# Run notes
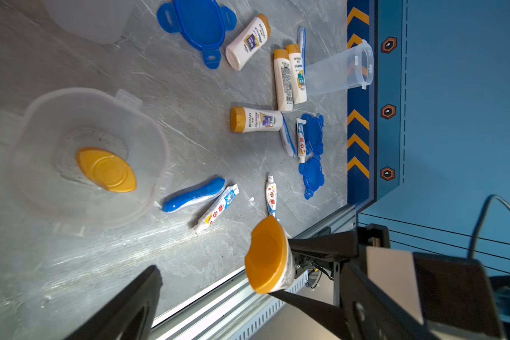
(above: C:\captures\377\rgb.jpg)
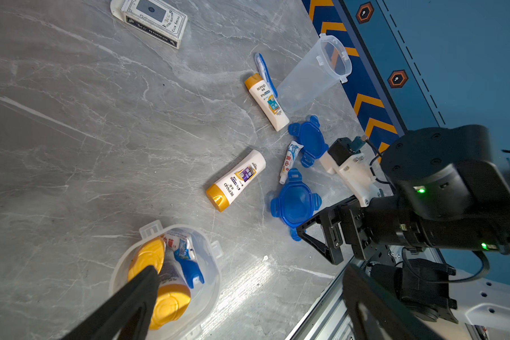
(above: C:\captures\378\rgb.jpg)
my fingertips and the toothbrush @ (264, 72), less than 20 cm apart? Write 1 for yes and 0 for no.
0

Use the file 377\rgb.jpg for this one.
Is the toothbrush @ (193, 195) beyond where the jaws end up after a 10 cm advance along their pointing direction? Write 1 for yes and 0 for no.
1

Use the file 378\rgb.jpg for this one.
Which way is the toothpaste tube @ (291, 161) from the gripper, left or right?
right

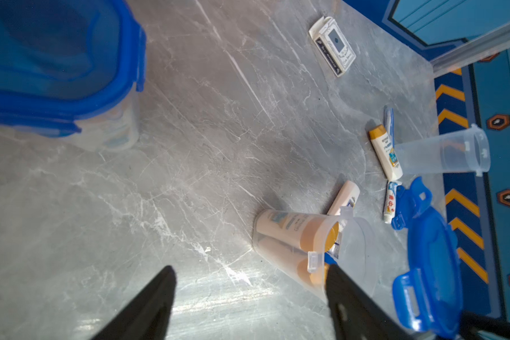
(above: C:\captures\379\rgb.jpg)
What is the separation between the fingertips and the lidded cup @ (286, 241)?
about 12.2 cm

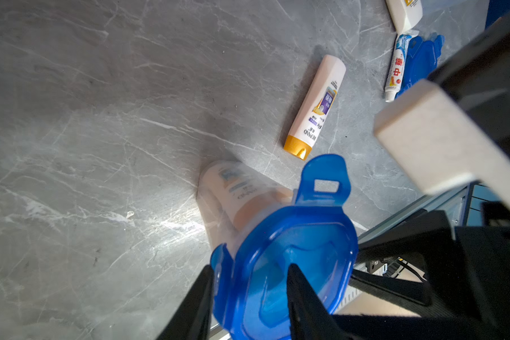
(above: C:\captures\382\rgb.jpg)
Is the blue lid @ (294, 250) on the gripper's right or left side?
right

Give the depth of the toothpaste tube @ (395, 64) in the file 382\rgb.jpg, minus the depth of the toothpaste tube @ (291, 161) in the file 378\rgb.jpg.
-10.7 cm

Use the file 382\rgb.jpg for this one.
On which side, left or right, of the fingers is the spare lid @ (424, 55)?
right

